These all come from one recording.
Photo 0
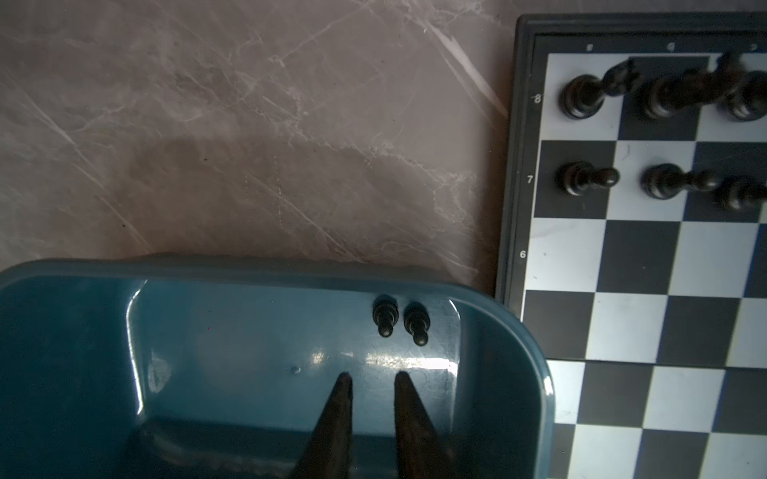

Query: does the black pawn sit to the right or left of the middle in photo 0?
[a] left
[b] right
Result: [b]
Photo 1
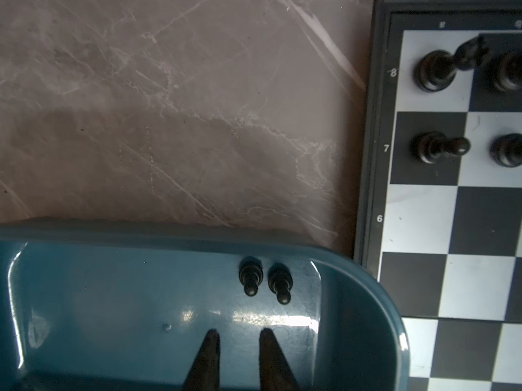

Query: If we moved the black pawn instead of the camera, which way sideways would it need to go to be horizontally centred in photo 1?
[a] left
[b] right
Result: [a]
